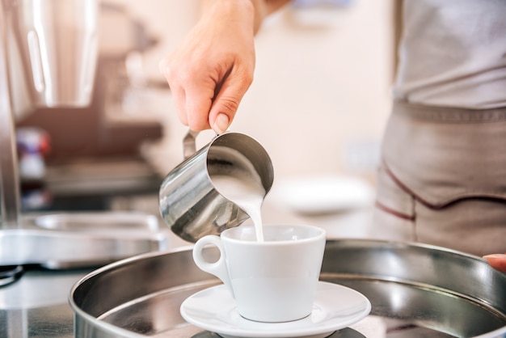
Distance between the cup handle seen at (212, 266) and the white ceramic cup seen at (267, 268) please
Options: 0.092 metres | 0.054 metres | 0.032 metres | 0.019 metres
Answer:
0.054 metres
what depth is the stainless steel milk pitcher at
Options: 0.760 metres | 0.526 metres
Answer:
0.760 metres
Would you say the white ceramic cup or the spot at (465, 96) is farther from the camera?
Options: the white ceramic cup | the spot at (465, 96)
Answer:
the spot at (465, 96)
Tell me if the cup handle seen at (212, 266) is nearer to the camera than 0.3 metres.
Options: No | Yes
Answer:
No
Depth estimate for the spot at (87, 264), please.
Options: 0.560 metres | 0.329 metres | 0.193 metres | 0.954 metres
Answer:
0.954 metres
